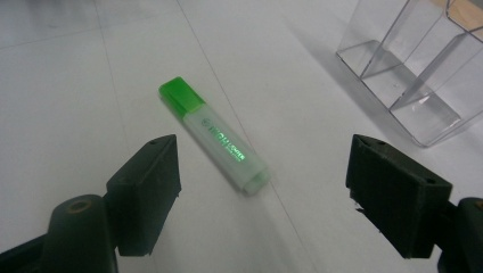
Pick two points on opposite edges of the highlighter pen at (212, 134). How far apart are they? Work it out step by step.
Real size ≈ 2.4 cm
Edge pixels: (202, 145), (225, 123)
Size in the image = sqrt((225 - 202)^2 + (145 - 123)^2) = 32 px
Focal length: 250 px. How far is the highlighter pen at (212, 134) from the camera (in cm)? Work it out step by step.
Distance from the camera = focal length * real size / size in the image = 250 * 2.4 / 32 = 18.8 cm
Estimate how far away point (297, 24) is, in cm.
28.3
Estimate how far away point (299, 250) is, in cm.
16.2
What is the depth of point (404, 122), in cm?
21.5
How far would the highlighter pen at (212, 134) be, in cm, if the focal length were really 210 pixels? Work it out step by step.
Distance from the camera = focal length * real size / size in the image = 210 * 2.4 / 32 = 15.8 cm
